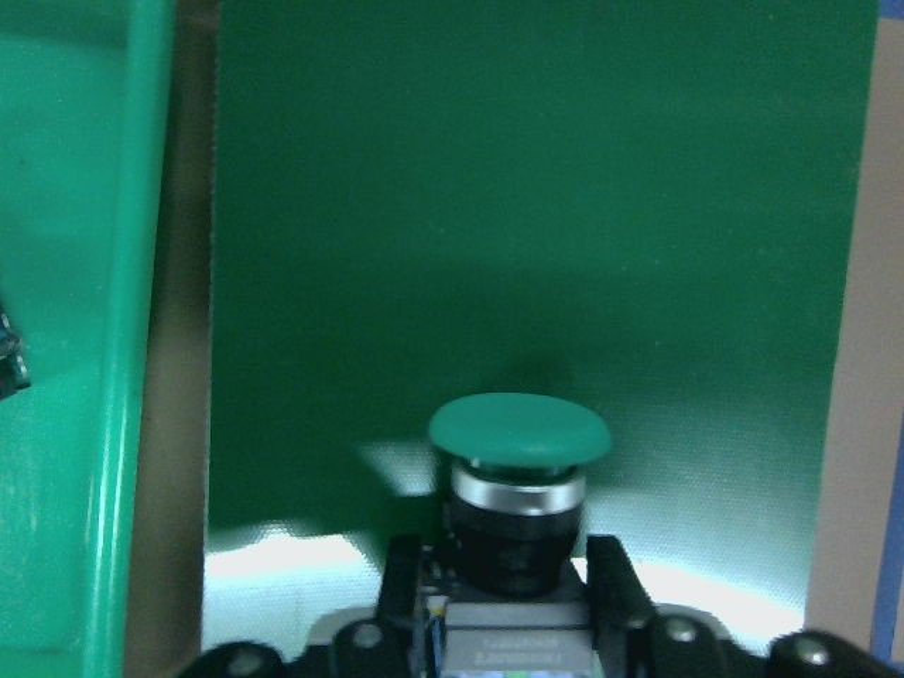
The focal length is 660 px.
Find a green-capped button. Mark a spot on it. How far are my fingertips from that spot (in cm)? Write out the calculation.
Where the fingertips would meet: at (503, 575), depth ≈ 16.0 cm
Green-capped button: at (506, 430), depth ≈ 13.6 cm
Forward = object depth − fingertip depth = 13.6 − 16.0 = -2.4 cm
Right of the fingertips ≈ -0.1 cm
Down from the fingertips ≈ -3.9 cm
Total distance = √(forward² + right² + down²) = √((-2.4)² + (-0.1)² + (-3.9)²) = 4.6 cm
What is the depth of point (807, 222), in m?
0.159
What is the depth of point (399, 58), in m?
0.149
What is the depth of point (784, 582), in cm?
16.4
